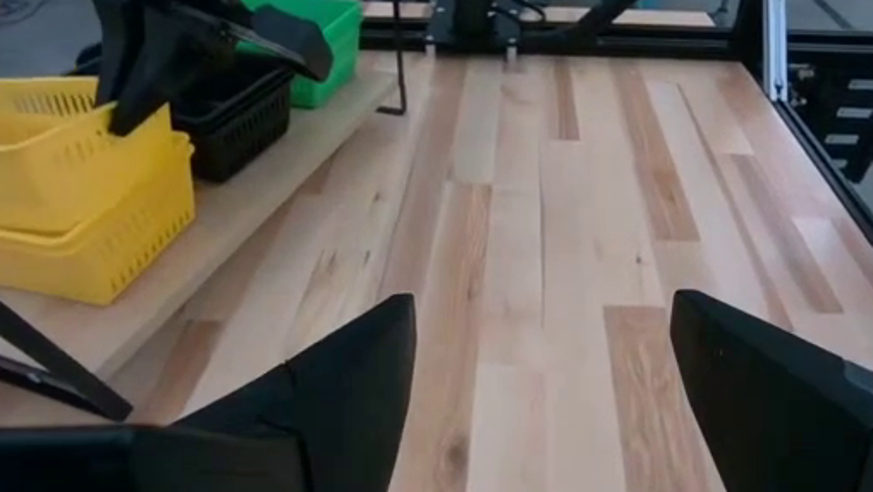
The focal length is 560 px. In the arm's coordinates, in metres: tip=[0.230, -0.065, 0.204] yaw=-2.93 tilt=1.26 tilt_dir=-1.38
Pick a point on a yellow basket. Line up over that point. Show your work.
Yellow basket: pixel (36, 169)
Going straight down, the gripper lands: below the picture
Gap right in the picture ≈ -0.236 m
Gap up in the picture ≈ 0.159 m
Picture right, in the arm's axes = (cos(yaw), sin(yaw)) = (cos(-2.93), sin(-2.93)) = (-0.978, -0.210)
Picture up, in the arm's axes = (-sin(yaw), cos(yaw)) = (0.210, -0.978)
Move = gap right · picture right + gap up · picture up = -0.236 · (-0.978, -0.210) + 0.159 · (0.210, -0.978) = (0.264, -0.106) m
Goal = tip + move = (0.230, -0.065) + (0.264, -0.106) = (0.494, -0.171) m
Length of the move = √(0.264² + (-0.106)²) = 0.284 m
Lined up before moving (within 0.02 m)? 0.284 ≥ 0.02, so no
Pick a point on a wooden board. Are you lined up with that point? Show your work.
Wooden board: pixel (98, 334)
Going straight down, the gripper lands: below the picture
Gap right in the picture ≈ -0.230 m
Gap up in the picture ≈ 0.135 m
Picture right, in the arm's axes = (cos(yaw), sin(yaw)) = (cos(-2.93), sin(-2.93)) = (-0.978, -0.210)
Picture up, in the arm's axes = (-sin(yaw), cos(yaw)) = (0.210, -0.978)
Move = gap right · picture right + gap up · picture up = -0.230 · (-0.978, -0.210) + 0.135 · (0.210, -0.978) = (0.253, -0.084) m
Goal = tip + move = (0.230, -0.065) + (0.253, -0.084) = (0.483, -0.149) m
Length of the move = √(0.253² + (-0.084)²) = 0.267 m
Lined up (within 0.02 m)? 0.267 ≥ 0.02, so no
